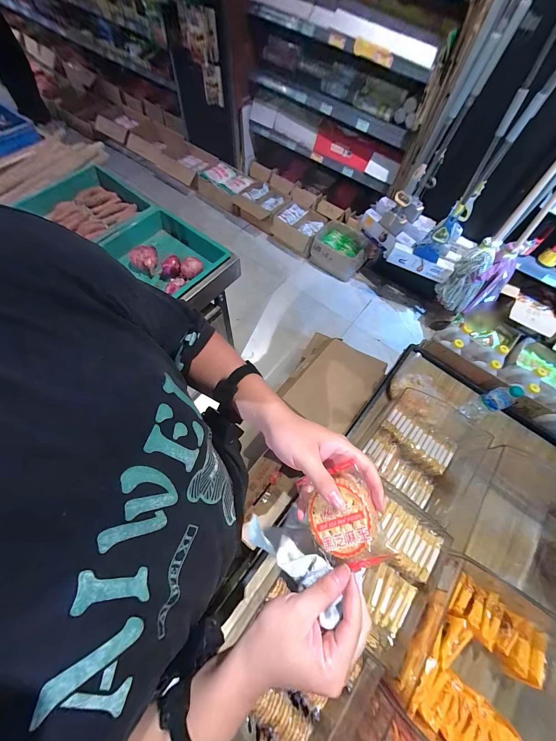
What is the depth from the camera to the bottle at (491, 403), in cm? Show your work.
Edges: (463, 415), (523, 388)
True span across the line of sight ≈ 20.9 cm
Span in pixels = √((523 - 463)² + (415 - 388)²) = 66 px
Focal length ≈ 280 px
Depth = focal length · true span / span in pixels = 280 · 20.9 / 66 = 88.7 cm
